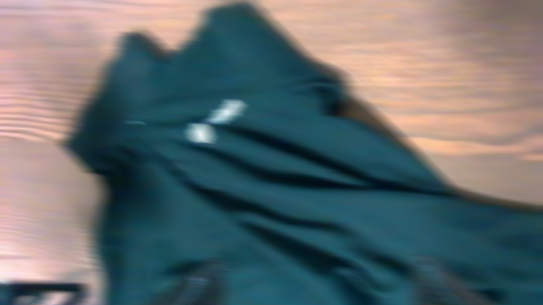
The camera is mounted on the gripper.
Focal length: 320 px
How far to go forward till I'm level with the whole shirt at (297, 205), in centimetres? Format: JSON {"result_cm": 27}
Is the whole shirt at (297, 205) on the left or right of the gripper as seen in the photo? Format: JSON {"result": "left"}
